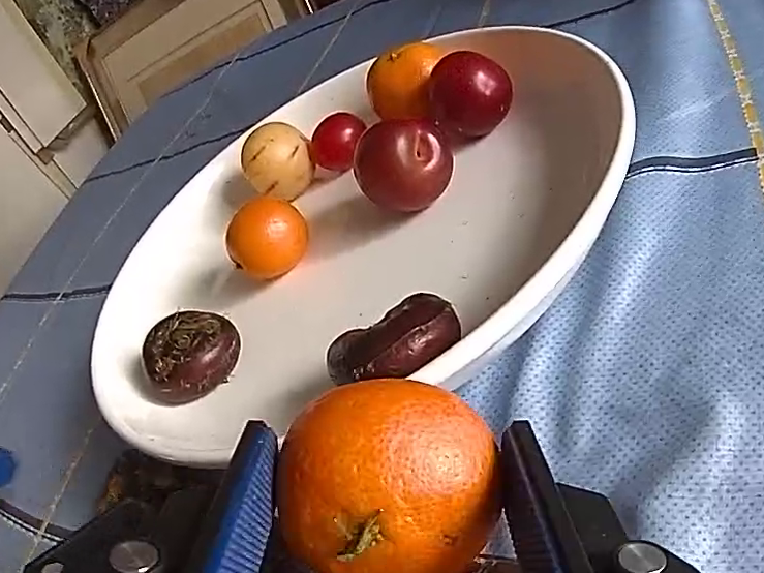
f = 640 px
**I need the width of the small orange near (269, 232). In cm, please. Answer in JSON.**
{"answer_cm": 3.6}

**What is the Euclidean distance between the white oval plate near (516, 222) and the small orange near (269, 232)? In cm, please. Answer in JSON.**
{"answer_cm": 10.5}

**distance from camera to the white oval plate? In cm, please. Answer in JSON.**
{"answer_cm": 23.5}

